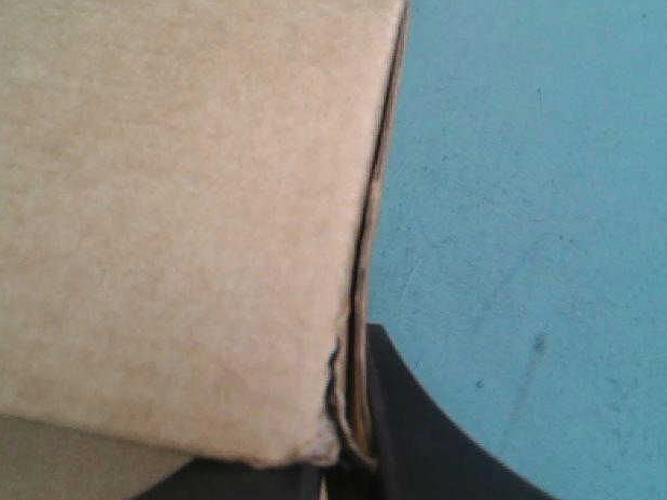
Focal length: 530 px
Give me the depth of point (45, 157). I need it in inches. 3.5 in
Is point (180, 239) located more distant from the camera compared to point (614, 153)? no
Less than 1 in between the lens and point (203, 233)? no
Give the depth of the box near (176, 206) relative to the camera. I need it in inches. 3.4 in
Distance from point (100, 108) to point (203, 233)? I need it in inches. 1.2 in
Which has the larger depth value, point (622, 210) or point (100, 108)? point (622, 210)
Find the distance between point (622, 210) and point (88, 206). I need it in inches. 11.3 in
